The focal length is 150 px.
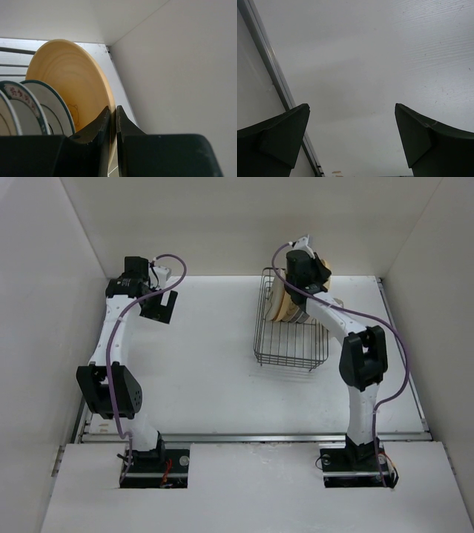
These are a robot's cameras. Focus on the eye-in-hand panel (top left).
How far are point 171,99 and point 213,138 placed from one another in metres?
0.161

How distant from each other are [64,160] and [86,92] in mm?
148

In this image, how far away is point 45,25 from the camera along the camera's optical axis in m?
0.326

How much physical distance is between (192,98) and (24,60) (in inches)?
17.90

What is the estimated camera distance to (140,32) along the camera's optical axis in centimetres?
49.2

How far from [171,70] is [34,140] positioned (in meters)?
0.466

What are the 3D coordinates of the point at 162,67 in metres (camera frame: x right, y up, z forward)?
(0.140, 0.070, 0.471)

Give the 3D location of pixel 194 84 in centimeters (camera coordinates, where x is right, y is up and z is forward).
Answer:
(21.8, 1.4, 42.4)

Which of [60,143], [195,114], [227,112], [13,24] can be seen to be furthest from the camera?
[195,114]

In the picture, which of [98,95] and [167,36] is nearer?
[98,95]

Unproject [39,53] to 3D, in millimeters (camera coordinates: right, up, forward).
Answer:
(-105, 47, 190)

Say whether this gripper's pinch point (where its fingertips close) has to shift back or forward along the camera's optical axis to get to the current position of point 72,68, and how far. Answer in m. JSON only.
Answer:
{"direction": "forward", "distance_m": 0.033}

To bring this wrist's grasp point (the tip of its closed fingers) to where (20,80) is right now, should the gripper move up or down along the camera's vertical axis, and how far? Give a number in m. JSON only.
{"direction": "up", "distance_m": 0.039}

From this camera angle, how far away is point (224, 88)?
1.250 ft

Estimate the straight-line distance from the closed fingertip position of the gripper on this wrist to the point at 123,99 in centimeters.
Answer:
36.6

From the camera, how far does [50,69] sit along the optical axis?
0.197 metres

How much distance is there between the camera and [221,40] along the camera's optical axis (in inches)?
14.29

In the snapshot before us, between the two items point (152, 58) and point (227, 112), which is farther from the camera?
point (152, 58)

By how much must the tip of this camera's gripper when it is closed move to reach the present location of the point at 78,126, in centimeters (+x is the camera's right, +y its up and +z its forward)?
(-4.7, -2.8, 3.6)

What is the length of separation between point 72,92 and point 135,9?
330 mm

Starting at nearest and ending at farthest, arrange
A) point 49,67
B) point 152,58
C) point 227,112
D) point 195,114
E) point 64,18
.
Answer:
point 49,67 → point 64,18 → point 227,112 → point 195,114 → point 152,58

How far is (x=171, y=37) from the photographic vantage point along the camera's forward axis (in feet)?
1.425

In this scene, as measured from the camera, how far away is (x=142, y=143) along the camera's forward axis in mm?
32

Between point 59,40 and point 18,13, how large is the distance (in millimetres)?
172

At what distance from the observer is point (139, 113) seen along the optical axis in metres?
0.562

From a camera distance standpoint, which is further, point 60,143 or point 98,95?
point 98,95

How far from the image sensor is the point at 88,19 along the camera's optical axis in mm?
367
